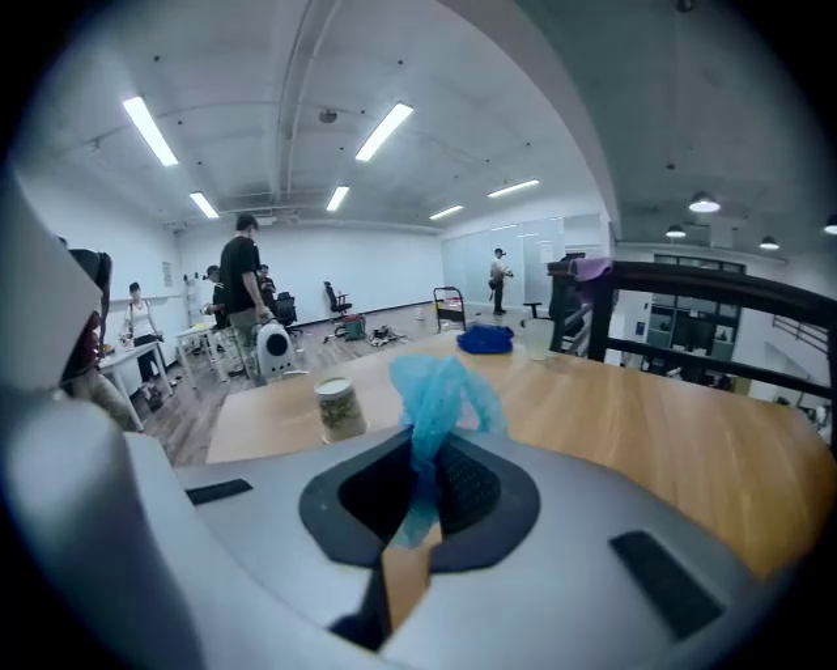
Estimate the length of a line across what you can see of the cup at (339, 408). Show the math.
Physical size ≈ 5.7 cm
Edge pixels: (320, 413), (359, 403)
Apparent size = √((359 - 320)² + (413 - 403)²) = 40 px
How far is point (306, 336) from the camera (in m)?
4.086
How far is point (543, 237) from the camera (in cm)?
414.6
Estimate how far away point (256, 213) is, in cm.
351.0
